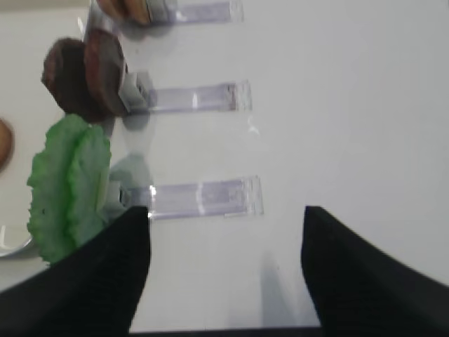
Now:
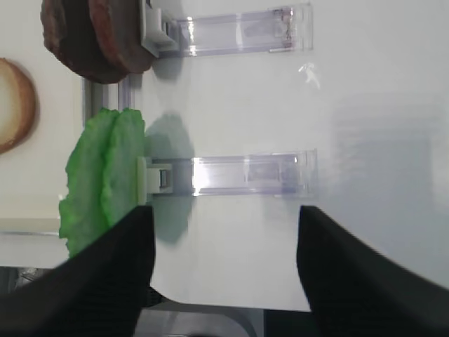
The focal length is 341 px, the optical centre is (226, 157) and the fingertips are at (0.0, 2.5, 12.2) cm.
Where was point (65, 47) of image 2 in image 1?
[57, 83]
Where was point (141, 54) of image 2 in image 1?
[117, 99]
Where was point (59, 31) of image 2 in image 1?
[57, 70]
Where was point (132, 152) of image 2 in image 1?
[99, 162]
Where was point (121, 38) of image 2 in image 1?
[104, 78]
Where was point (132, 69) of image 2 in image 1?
[109, 105]
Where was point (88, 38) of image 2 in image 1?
[76, 82]
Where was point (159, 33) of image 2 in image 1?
[133, 88]
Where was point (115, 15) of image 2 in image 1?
[103, 62]
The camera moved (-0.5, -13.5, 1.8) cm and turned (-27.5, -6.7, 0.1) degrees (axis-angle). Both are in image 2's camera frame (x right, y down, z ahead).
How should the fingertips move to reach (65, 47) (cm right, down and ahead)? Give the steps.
Same point in image 1: (57, 83)
Lens distortion: small
Corrected for the turn = (57, 83) rotated by (27.5, 6.7, -0.1) degrees = (68, -115)
Disparity in y = -115 − 47 = -162 px
Pixels from centre = -115 − 157 = -272 px
Depth = (focal length × move down − pixels from centre × move ahead) ÷ disparity = (341 × (-13.5) − (-272) × 1.8) ÷ (-162) = (-4603.5 − (-489.6)) ÷ (-162) = -4113.9 ÷ (-162) = 25.4 cm
Right of the camera ≈ -11.8 cm
Down from the camera ≈ -8.1 cm
Offset = (right, down, depth) − fingertips = (-11.8, -8.1, 25.4) − (0.0, 2.5, 12.2) = (-11.8, -10.6, 13.2) cm
Between the fingers? no
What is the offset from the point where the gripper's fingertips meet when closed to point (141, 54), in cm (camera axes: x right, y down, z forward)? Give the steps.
Same point in image 1: (117, 99)
Lens distortion: small
Corrected for the turn = (117, 99) rotated by (27.5, 6.7, -0.1) degrees = (140, -95)
Disparity in y = -95 − 54 = -149 px
Pixels from centre = -95 − 157 = -252 px
Depth = (focal length × move down − pixels from centre × move ahead) ÷ disparity = (341 × (-13.5) − (-252) × 1.8) ÷ (-149) = (-4603.5 − (-453.6)) ÷ (-149) = -4149.9 ÷ (-149) = 27.9 cm
Right of the camera = (x − centre x) × depth ÷ focal length = (141 − 226) × 27.9 ÷ 341 = -7.0 cm
Down from the camera = (y − centre y) × depth ÷ focal length = (54 − 157) × 27.9 ÷ 341 = -8.4 cm
Offset = (right, down, depth) − fingertips = (-7.0, -8.4, 27.9) − (0.0, 2.5, 12.2) = (-7.0, -10.9, 15.7) cm
Between the fingers? no
